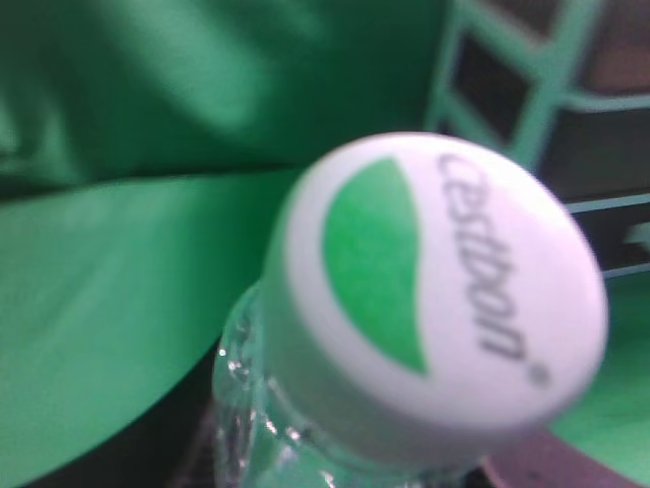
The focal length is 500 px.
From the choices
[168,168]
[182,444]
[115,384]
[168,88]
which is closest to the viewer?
[182,444]

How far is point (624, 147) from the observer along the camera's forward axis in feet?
1.276

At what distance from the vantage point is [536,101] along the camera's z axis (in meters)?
0.379

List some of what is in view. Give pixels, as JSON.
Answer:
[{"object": "water bottle", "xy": [437, 295]}]

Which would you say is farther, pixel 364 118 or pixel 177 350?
pixel 364 118

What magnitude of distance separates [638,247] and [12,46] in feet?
2.002

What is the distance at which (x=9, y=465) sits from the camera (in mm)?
346

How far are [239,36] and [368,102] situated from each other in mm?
162

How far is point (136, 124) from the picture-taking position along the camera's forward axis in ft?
1.761

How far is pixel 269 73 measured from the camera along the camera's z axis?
526mm

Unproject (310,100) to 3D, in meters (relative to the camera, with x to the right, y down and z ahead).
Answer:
(-0.016, -0.142, 0.557)

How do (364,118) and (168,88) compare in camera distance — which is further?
(364,118)

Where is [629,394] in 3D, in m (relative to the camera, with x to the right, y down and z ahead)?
(0.234, 0.129, 0.388)

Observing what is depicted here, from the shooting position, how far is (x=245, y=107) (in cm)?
54.4

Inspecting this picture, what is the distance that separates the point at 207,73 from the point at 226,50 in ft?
0.103

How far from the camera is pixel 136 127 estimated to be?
0.540 m

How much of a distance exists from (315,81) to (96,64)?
0.713 feet

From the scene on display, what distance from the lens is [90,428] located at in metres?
0.368
